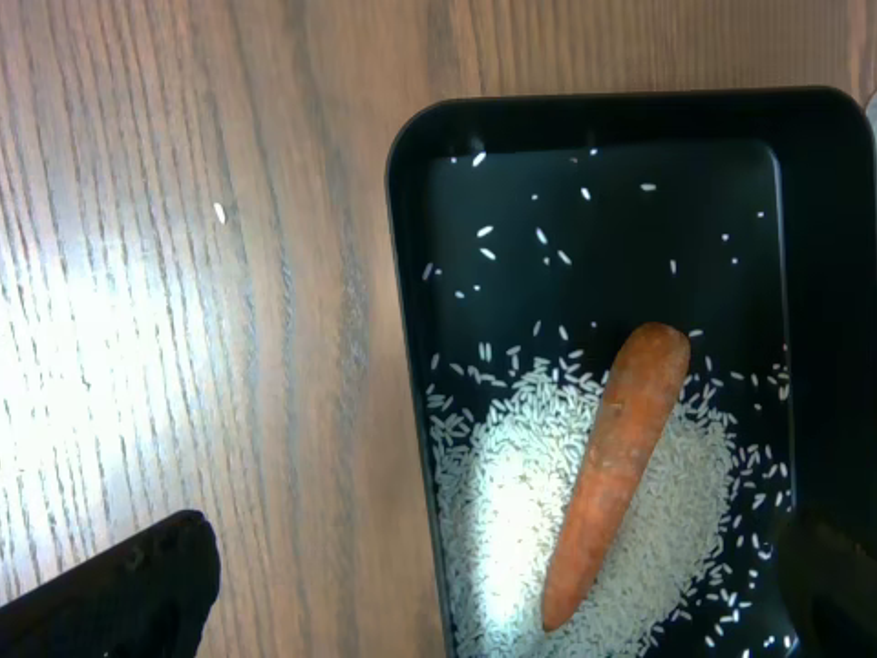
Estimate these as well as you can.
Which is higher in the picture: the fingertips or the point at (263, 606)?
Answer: The fingertips are higher in the picture.
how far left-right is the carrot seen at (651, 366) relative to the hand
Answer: Measured sideways from the fingers, the position of the carrot seen at (651, 366) is 6.1 centimeters right.
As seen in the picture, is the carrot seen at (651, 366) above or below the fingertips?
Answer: The carrot seen at (651, 366) appears above the fingertips in the picture.
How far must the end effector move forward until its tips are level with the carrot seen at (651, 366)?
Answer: The approach depth from the fingertips to the carrot seen at (651, 366) is about 12.3 centimeters.
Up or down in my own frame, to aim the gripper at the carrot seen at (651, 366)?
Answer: In gripper coordinates, pointing straight at the carrot seen at (651, 366) requires the gripper to move down.
